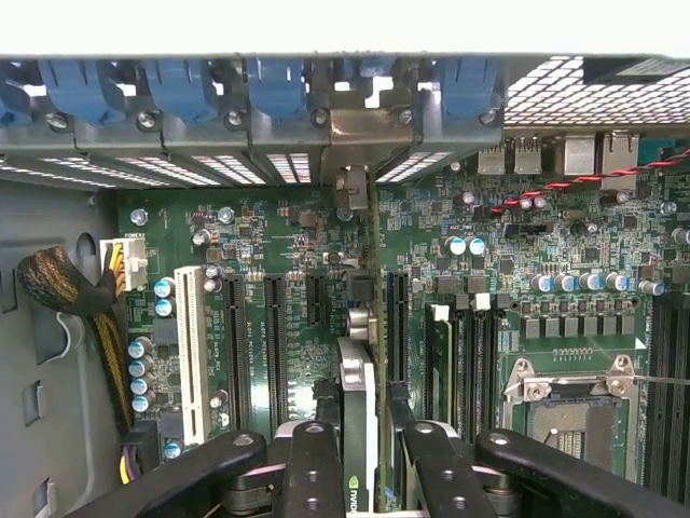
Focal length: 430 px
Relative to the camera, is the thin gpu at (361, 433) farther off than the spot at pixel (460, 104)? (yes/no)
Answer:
Yes
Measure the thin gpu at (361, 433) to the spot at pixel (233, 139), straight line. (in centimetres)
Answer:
Approx. 9.9 centimetres
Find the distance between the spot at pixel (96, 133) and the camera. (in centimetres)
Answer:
Approx. 9.8 centimetres
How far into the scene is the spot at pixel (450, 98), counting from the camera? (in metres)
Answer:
Approx. 0.093 metres
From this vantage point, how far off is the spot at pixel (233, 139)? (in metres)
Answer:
Approx. 0.101 metres
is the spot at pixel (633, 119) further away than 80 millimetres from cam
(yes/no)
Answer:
Yes
